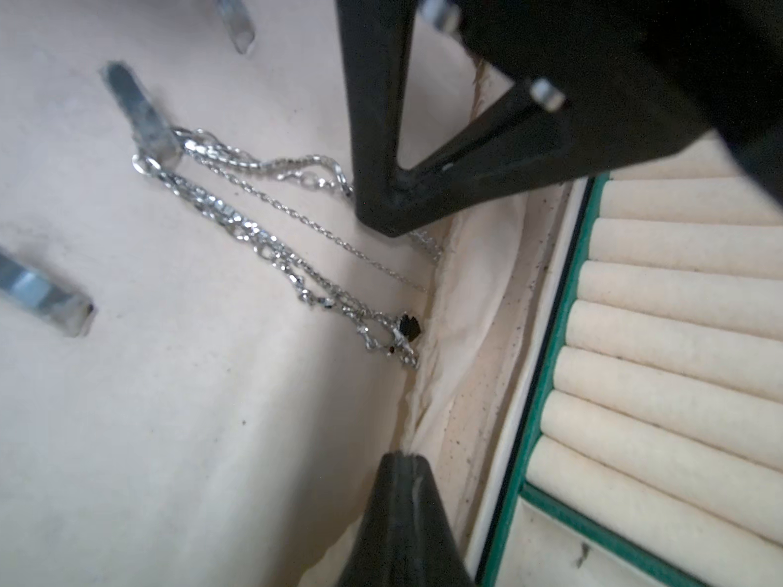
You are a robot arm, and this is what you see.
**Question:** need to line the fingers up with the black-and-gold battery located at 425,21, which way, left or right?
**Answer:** No black-and-gold battery in view.

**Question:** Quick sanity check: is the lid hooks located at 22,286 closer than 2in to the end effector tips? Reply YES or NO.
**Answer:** NO.

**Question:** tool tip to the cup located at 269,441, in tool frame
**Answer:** Not in the image.

